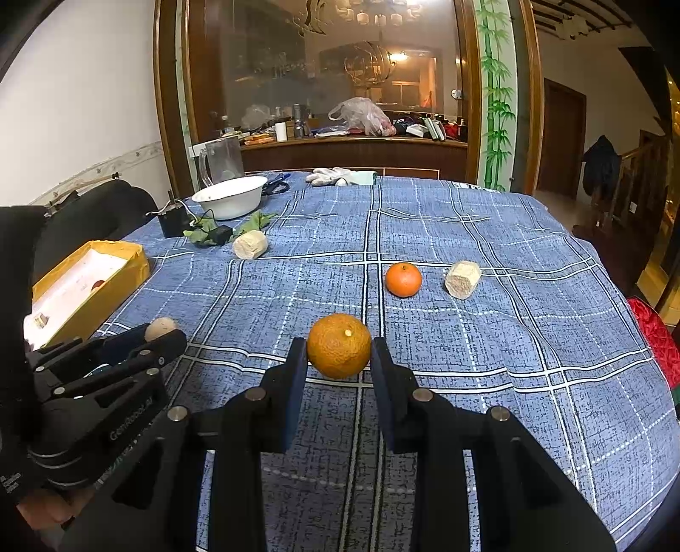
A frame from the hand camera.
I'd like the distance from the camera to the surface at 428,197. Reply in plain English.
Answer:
Its depth is about 464 millimeters.
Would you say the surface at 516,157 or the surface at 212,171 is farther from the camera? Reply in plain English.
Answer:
That's the surface at 516,157.
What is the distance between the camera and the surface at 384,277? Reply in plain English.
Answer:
Estimated at 270 millimeters.
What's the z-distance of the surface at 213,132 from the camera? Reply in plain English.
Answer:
1075 millimeters from the camera.
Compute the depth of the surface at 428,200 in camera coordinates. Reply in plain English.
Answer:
About 455 millimeters from the camera.
